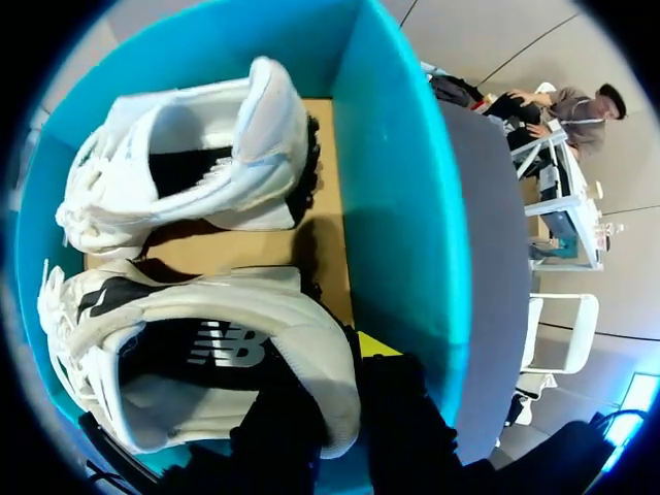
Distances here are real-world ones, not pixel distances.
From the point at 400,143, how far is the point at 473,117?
12.00 inches

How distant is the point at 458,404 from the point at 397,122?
0.426ft

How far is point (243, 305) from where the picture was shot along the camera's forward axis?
0.232ft

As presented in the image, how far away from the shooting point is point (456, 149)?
0.779 ft

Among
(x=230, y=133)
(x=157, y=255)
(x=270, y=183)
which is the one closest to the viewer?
(x=270, y=183)

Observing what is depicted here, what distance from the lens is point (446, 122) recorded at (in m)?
0.24

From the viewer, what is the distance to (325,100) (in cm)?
19.2

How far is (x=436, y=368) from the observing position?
7.5 cm

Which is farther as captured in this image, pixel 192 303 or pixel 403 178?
pixel 403 178

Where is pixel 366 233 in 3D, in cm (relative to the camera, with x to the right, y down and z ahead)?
(1.5, -1.3, 14.2)

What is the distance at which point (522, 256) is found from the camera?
26.2 cm

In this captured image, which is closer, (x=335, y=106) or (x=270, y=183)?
(x=270, y=183)

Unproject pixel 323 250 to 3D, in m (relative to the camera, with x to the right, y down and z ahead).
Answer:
(-0.019, -0.003, 0.191)

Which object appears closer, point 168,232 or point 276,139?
point 276,139

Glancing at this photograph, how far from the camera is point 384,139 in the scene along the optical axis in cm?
9.9

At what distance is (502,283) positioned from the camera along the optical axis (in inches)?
9.74

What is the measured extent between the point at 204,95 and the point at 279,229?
0.411ft

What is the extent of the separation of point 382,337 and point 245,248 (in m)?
0.13

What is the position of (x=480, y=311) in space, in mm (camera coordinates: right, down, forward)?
(176, 76, 235)

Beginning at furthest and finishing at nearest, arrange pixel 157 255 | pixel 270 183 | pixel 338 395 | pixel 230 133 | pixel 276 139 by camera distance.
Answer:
pixel 157 255 → pixel 230 133 → pixel 270 183 → pixel 276 139 → pixel 338 395

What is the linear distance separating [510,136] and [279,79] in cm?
131.6

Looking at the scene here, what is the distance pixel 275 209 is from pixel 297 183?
0.095ft

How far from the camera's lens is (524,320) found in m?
0.26
